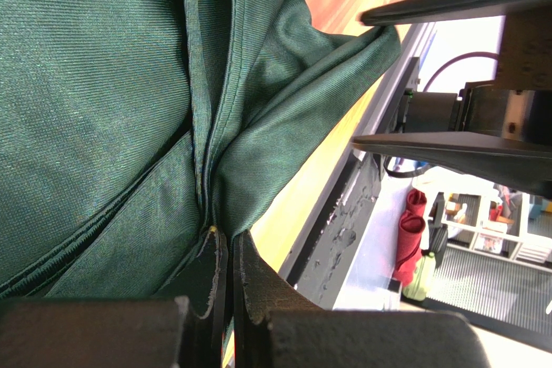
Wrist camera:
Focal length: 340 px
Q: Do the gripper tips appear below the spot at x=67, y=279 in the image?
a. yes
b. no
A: b
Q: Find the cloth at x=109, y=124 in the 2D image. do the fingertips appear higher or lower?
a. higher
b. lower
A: b
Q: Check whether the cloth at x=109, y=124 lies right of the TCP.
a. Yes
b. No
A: b
